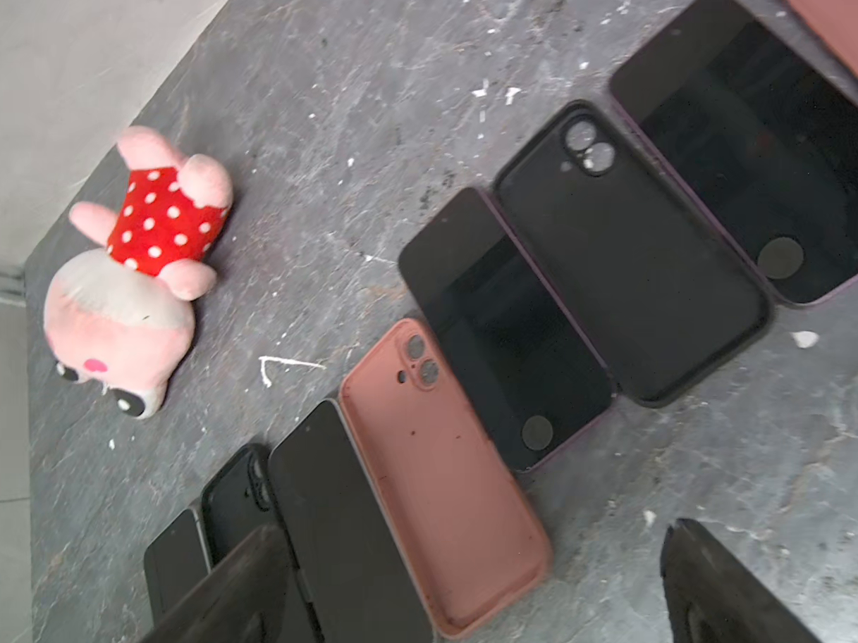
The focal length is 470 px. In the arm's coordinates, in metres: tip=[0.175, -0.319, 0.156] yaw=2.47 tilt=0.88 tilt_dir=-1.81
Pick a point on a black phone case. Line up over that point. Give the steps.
Black phone case: pixel (665, 299)
Spot straight below the gripper: (616, 497)
Gap right in the image ≈ 0.031 m
Gap up in the image ≈ 0.085 m
Image right, in the arm's axes = (cos(yaw), sin(yaw)) = (cos(2.47), sin(2.47)) = (-0.783, 0.622)
Image up, in the arm's axes = (-sin(yaw), cos(yaw)) = (-0.622, -0.783)
Move = gap right * image right + gap up * image up = 0.031 * (-0.783, 0.622) + 0.085 * (-0.622, -0.783) = (-0.077, -0.047) m
Goal = tip + move = (0.175, -0.319) + (-0.077, -0.047) = (0.098, -0.366) m
Length of the move = sqrt((-0.077)^2 + (-0.047)^2) = 0.090 m
Lined up already (within 0.02 m)? 0.090 >= 0.02, so no
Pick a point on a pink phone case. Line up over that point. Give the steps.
Pink phone case: pixel (468, 528)
Spot straight below the gripper: (616, 497)
Gap right in the image ≈ -0.079 m
Gap up in the image ≈ -0.017 m
Image right, in the arm's axes = (cos(yaw), sin(yaw)) = (cos(2.47), sin(2.47)) = (-0.783, 0.622)
Image up, in the arm's axes = (-sin(yaw), cos(yaw)) = (-0.622, -0.783)
Move = gap right * image right + gap up * image up = -0.079 * (-0.783, 0.622) + (-0.017) * (-0.622, -0.783) = (0.072, -0.036) m
Goal = tip + move = (0.175, -0.319) + (0.072, -0.036) = (0.247, -0.355) m
Length of the move = sqrt(0.072^2 + (-0.036)^2) = 0.080 m
Lined up already (within 0.02 m)? 0.080 >= 0.02, so no
